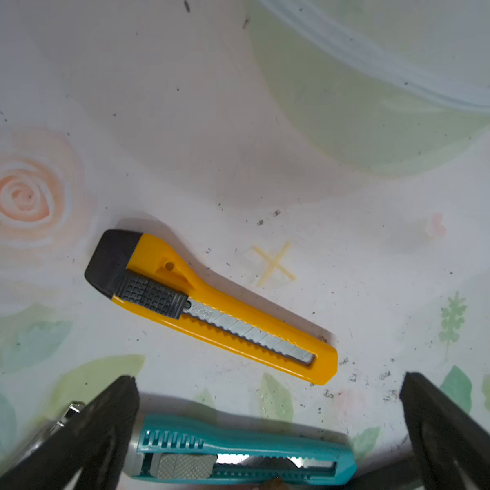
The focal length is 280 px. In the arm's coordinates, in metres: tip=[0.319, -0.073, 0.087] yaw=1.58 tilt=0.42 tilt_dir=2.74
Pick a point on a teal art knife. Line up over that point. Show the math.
Teal art knife: at (241, 449)
Where the gripper would land: (252, 318)
Offset right in the image ≈ -0.008 m
Offset up in the image ≈ -0.073 m
Image right, in the arm's axes = (cos(yaw), sin(yaw)) = (cos(1.58), sin(1.58)) = (-0.009, 1.000)
Image up, in the arm's axes = (-sin(yaw), cos(yaw)) = (-1.000, -0.009)
Move = offset right · image right + offset up · image up = -0.008 · (-0.009, 1.000) + (-0.073) · (-1.000, -0.009) = (0.073, -0.007) m
Goal = tip + move = (0.319, -0.073) + (0.073, -0.007) = (0.392, -0.080) m
Length of the move = √(0.073² + (-0.007)²) = 0.073 m
Lined up before moving (within 0.02 m)? 0.073 ≥ 0.02, so no
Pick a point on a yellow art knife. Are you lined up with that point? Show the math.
Yellow art knife: at (223, 315)
Where the gripper would land: (252, 318)
Offset right in the image ≈ -0.017 m
Offset up in the image ≈ 0.003 m
Image right, in the arm's axes = (cos(yaw), sin(yaw)) = (cos(1.58), sin(1.58)) = (-0.009, 1.000)
Image up, in the arm's axes = (-sin(yaw), cos(yaw)) = (-1.000, -0.009)
Move = offset right · image right + offset up · image up = -0.017 · (-0.009, 1.000) + 0.003 · (-1.000, -0.009) = (-0.003, -0.017) m
Goal = tip + move = (0.319, -0.073) + (-0.003, -0.017) = (0.316, -0.090) m
Length of the move = √((-0.003)² + (-0.017)²) = 0.017 m
Lined up (within 0.02 m)? 0.017 < 0.02, so yes
